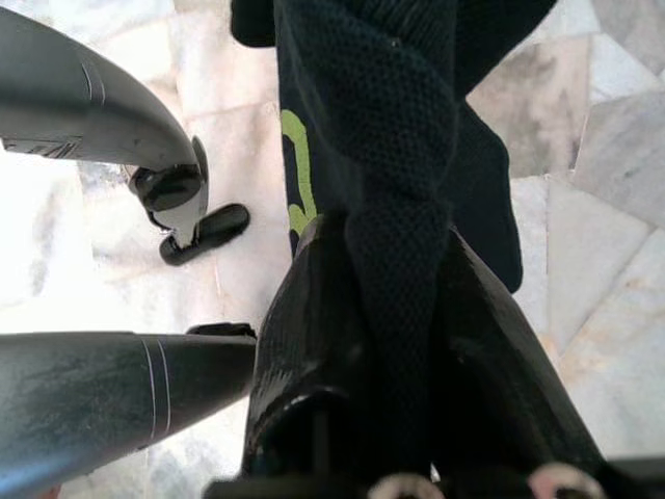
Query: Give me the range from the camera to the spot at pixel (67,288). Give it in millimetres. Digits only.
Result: 846
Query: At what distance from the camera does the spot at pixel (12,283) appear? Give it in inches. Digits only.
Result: 33.6
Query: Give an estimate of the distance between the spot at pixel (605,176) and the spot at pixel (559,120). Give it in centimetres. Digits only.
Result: 15.2
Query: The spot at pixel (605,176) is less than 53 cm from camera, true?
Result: No
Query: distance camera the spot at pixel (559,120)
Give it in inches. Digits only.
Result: 35.8
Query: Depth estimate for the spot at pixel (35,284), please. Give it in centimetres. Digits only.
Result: 85.1
